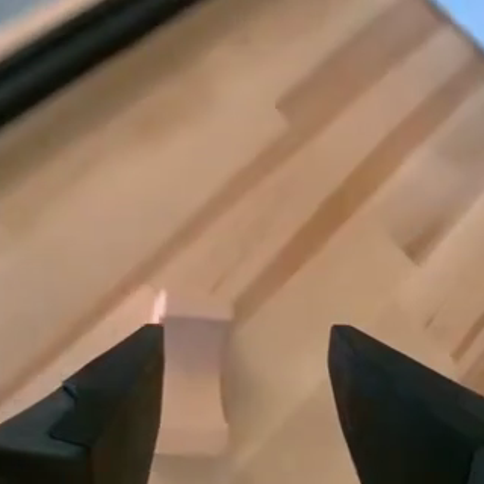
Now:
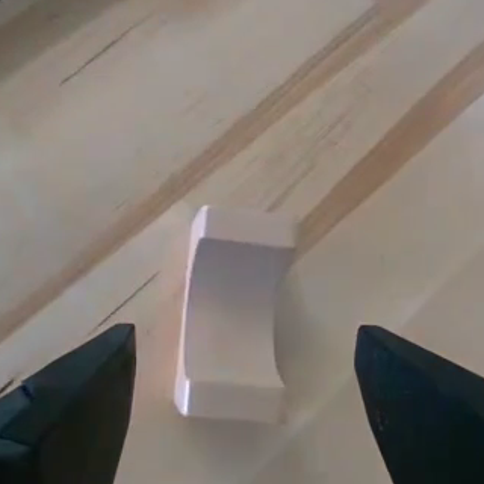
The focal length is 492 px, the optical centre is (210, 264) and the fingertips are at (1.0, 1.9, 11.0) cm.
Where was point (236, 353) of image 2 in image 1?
[191, 403]
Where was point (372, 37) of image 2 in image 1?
[290, 149]
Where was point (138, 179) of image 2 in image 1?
[111, 267]
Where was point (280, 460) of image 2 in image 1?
out of view
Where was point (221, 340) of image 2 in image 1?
[180, 394]
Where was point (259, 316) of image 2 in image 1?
[208, 374]
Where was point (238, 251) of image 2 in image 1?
[190, 325]
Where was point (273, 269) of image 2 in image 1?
[217, 338]
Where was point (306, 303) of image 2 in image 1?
[245, 362]
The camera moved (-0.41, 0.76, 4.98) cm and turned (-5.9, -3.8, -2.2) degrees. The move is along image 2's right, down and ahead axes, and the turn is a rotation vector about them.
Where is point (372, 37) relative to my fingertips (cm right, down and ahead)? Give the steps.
Same point in image 1: (290, 149)
Lens distortion: small
Without the rotation = (290, 149) rotated by (5.9, 3.8, 2.2) degrees = (332, 96)
Disparity in y = 96 - 37 = 59 px
Pixels from centre = 96 - 264 = -168 px
Depth = (focal length · move down - pixels from centre · move ahead) / disparity = (492 · 0.76 - (-168) · 4.98) / 59 = (373.92 - (-836.64)) / 59 = 1210.56 / 59 = 20.5 cm
Right of the camera ≈ 6.8 cm
Down from the camera ≈ -9.6 cm
From the fingertips = (right, down, depth) - fingertips = (6.8, -9.6, 20.5) - (1.0, 1.9, 11.0) = (5.8, -11.5, 9.5) cm
Between the fingers? no
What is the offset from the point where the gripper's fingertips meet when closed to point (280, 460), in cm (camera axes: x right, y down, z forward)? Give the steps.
Same point in image 1: out of view, so can't triangulate
Depth ≈ 16.7 cm
Right of the camera = (x - centre x) · depth / focal length = (280 - 210) · 16.7 / 492 = 2.4 cm
Down from the camera = (y - centre y) · depth / focal length = (460 - 264) · 16.7 / 492 = 6.7 cm
From the fingertips = (right, down, depth) - fingertips = (2.4, 6.7, 16.7) - (1.0, 1.9, 11.0) = (1.4, 4.8, 5.7) cm
Between the fingers? no
